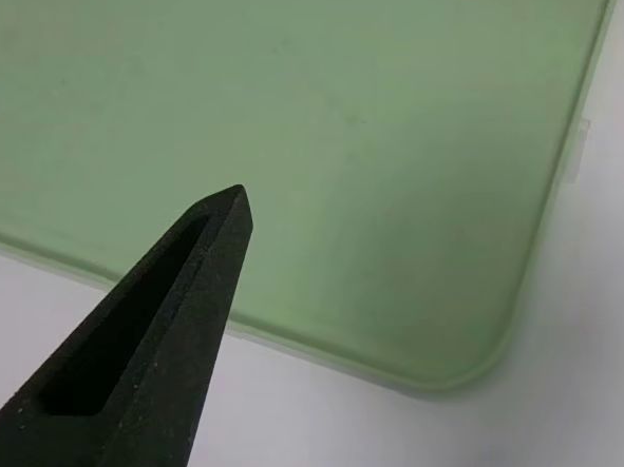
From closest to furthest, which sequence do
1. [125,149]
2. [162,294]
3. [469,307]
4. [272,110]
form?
[162,294]
[469,307]
[272,110]
[125,149]

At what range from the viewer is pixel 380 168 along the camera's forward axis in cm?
32.8

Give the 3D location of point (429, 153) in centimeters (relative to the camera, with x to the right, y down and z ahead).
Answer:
(5.6, -3.8, 32.1)

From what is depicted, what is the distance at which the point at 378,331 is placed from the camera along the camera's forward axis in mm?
302

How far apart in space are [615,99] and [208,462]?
0.803ft

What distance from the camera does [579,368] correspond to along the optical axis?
0.264 m

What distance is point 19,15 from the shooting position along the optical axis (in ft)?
1.492

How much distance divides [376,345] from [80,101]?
0.226m

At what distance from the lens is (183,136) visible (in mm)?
378

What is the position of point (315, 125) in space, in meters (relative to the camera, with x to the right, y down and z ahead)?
(0.003, -0.054, 0.350)

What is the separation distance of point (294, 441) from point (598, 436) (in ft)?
0.419

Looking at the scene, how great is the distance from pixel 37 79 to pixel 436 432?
307 millimetres

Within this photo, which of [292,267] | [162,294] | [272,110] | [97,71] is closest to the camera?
[162,294]

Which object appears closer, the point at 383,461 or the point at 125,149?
the point at 383,461

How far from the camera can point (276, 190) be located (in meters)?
0.346

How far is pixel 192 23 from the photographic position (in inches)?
15.85

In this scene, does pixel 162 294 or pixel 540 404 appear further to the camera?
pixel 540 404

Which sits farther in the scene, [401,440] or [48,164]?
[48,164]

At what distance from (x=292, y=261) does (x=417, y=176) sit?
7.1 cm

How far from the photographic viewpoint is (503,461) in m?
0.264

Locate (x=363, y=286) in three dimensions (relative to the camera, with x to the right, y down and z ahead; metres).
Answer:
(0.024, 0.024, 0.312)

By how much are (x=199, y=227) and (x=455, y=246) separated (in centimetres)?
20.7

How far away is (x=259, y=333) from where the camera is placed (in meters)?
0.321
